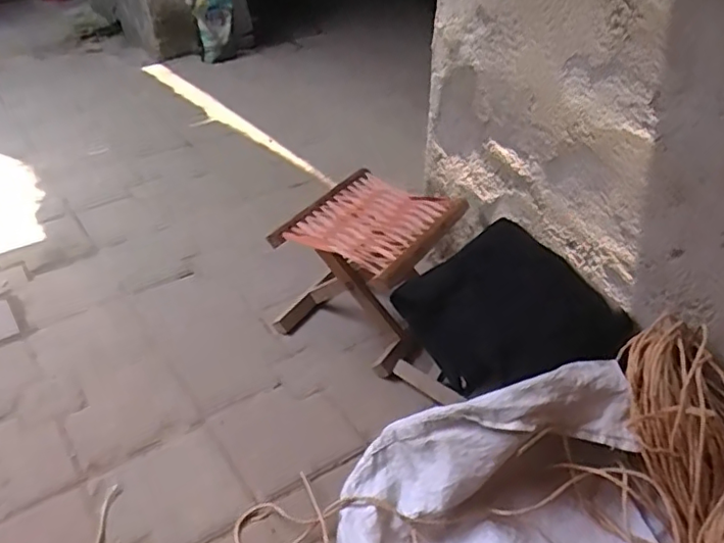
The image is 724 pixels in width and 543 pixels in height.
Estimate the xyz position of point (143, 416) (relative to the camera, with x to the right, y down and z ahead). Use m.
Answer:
(-0.378, 0.252, 1.045)

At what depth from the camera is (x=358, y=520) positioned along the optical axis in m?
0.853

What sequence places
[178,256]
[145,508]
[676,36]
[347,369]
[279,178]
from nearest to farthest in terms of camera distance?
1. [676,36]
2. [145,508]
3. [347,369]
4. [178,256]
5. [279,178]

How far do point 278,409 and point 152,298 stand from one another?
1.413 feet

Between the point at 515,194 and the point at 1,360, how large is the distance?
3.438ft

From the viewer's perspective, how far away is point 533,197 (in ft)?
3.699

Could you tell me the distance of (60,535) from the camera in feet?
2.851

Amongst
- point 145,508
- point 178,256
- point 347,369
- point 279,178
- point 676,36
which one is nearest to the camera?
point 676,36

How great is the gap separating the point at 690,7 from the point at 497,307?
492 millimetres

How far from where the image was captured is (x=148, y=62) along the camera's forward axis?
2676 millimetres

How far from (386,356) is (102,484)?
0.522 m

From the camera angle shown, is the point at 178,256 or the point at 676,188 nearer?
the point at 676,188

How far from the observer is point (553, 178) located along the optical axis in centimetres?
107.5

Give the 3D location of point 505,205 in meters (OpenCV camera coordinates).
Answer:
(0.283, -0.130, 1.188)

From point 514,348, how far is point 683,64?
45.8 centimetres

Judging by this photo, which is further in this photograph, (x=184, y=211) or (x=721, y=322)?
(x=184, y=211)

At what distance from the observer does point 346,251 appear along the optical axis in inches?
42.74

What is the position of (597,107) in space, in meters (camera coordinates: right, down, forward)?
(0.367, -0.255, 0.940)

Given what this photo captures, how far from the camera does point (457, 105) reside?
1214 millimetres

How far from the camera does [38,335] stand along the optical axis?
1.219 metres

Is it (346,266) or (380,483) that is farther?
(346,266)

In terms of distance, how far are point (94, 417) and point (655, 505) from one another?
0.917 meters

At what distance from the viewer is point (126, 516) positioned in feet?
2.900
